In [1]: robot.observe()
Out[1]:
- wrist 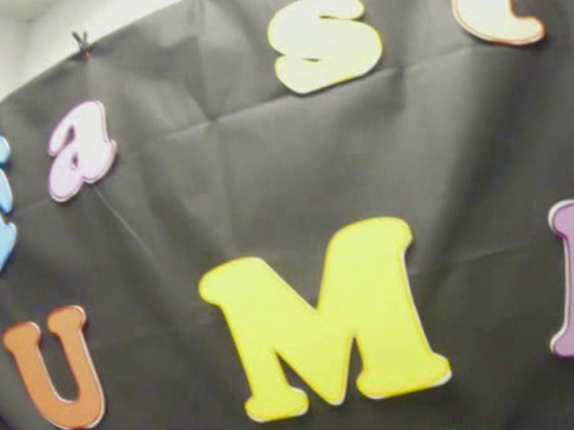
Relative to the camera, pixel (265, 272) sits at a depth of 717 mm.
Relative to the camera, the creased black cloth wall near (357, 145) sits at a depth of 704 mm.
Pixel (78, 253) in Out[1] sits 855 mm from the camera.
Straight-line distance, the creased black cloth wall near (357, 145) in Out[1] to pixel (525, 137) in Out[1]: 275 mm.
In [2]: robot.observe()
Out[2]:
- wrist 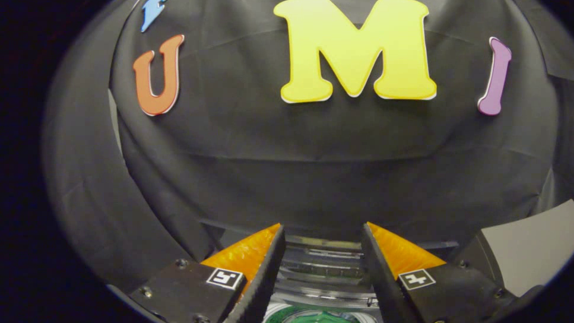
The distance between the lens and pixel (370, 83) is 359 mm.
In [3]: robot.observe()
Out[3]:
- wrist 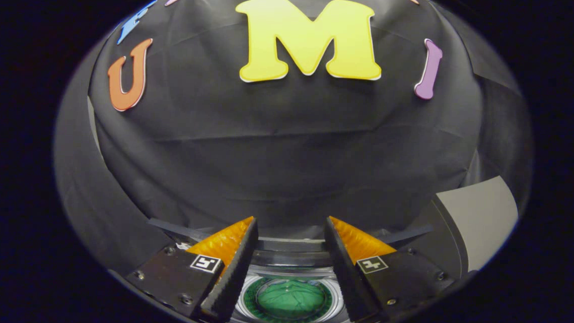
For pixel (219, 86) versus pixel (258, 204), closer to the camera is pixel (219, 86).
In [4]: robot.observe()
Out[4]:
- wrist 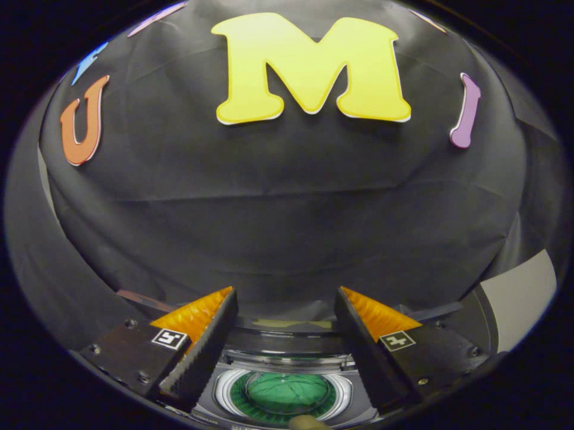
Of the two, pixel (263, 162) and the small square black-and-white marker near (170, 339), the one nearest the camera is the small square black-and-white marker near (170, 339).
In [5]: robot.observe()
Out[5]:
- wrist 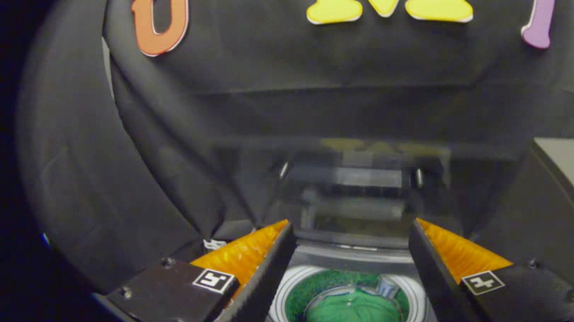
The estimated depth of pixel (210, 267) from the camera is 96 mm.
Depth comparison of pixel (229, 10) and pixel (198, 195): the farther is pixel (198, 195).
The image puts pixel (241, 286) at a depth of 84 mm.
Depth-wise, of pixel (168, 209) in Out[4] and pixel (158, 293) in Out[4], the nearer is pixel (168, 209) in Out[4].
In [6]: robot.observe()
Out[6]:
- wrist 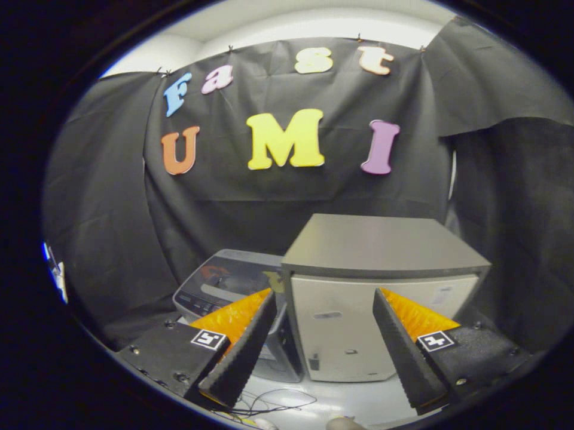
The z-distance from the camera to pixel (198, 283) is 639 mm.
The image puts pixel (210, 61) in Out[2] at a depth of 419 mm.
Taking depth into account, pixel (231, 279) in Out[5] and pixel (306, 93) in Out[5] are 509 mm apart.
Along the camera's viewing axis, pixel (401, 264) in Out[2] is 76 mm out.
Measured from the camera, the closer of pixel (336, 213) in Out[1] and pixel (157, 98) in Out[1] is pixel (336, 213) in Out[1].
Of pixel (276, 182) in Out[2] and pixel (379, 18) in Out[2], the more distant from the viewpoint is pixel (276, 182) in Out[2].
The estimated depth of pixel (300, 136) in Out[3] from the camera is 456 mm.
